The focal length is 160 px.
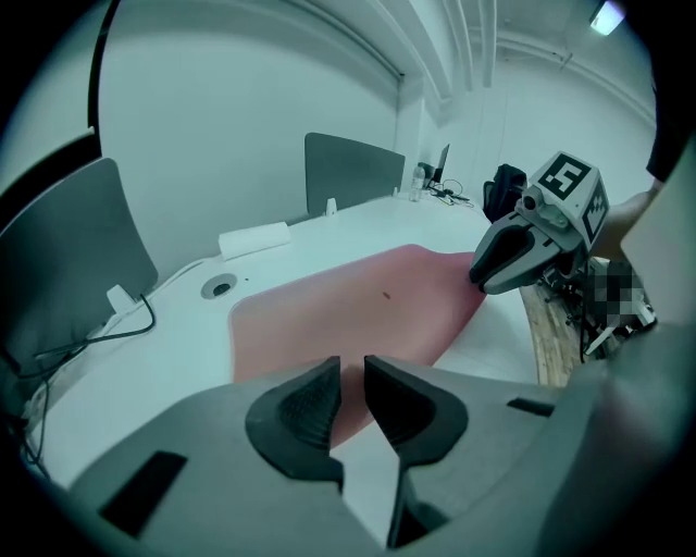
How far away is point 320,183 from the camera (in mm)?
457

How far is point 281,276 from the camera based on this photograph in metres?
0.270

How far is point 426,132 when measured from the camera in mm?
1224

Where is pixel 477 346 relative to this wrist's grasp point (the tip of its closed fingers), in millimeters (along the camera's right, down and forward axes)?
(157, 37, 62)

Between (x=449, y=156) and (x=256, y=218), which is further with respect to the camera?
(x=449, y=156)

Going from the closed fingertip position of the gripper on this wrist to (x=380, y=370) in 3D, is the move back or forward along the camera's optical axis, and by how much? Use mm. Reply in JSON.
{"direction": "back", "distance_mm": 24}

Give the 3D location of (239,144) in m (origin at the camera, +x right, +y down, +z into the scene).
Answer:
(-0.379, -0.457, 0.410)

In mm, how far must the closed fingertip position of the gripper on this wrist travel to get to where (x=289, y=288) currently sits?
165

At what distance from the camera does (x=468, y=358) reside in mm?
160

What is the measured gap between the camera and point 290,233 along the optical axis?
415 mm

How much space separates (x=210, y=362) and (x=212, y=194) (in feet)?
1.813

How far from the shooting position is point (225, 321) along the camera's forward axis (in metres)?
0.188

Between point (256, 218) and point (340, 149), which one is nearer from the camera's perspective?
point (340, 149)

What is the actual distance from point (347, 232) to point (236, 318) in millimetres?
330

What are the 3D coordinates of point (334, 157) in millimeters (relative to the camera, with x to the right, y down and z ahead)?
(-49, -377, 451)

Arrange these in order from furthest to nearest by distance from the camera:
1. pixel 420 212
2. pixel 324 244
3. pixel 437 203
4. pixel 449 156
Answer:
pixel 449 156, pixel 437 203, pixel 420 212, pixel 324 244

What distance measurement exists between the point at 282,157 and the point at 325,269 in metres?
0.598

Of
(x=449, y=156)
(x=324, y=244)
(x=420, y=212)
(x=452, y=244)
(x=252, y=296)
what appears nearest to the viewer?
(x=252, y=296)

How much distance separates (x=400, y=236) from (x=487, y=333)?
315 mm

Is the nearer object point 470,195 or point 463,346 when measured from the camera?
point 463,346

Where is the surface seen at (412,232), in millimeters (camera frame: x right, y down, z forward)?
(188, -134, 468)

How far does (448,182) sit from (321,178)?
7.427 feet

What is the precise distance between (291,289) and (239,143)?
1.932ft

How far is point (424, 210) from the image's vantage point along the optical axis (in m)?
0.710

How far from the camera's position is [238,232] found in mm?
317

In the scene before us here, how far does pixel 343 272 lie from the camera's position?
27.4 cm

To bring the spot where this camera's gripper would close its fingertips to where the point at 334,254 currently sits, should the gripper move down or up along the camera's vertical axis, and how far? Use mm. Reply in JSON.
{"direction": "up", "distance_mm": 101}
